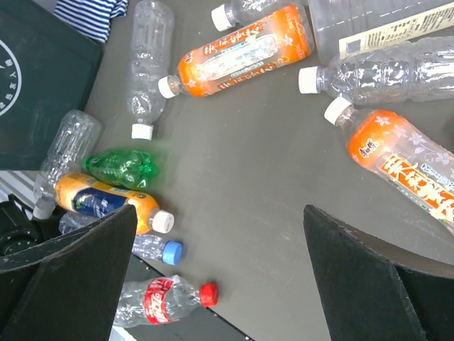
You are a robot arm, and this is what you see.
- Which way would a fan aimed from the green bottle near (130, 168) at the orange bottle near (385, 143) push the air, left or right as seen by the camera?
- Right
- If the gripper traveled in a straight line from the camera to each object, which trip would be longer, the orange bottle near (385, 143) or the green bottle near (130, 168)?
- The green bottle
- To focus on the green bottle near (130, 168) instead of the orange bottle near (385, 143), should a photographer set the lens farther or nearer?
- Farther
- The arm must reach the green bottle near (130, 168), starting from the orange bottle near (385, 143); which direction across the image is that, right or left?
- Left
